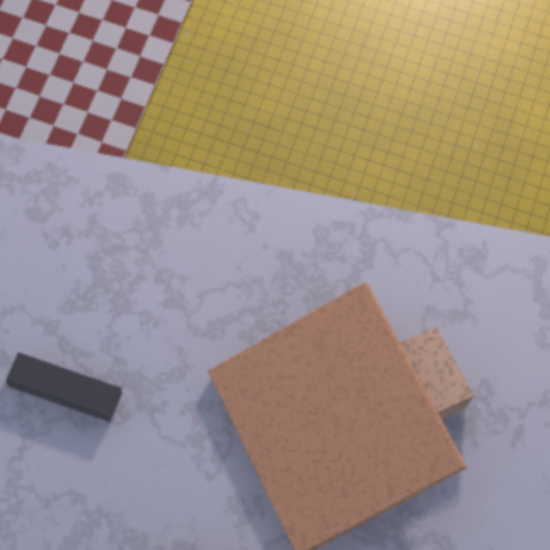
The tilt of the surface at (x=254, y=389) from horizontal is 21 deg.
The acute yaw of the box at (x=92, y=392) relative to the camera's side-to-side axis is 19 deg.
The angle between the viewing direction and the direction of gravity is 21 deg.
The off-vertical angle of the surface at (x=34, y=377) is 90 deg.
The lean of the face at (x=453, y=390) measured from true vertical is 89 deg.
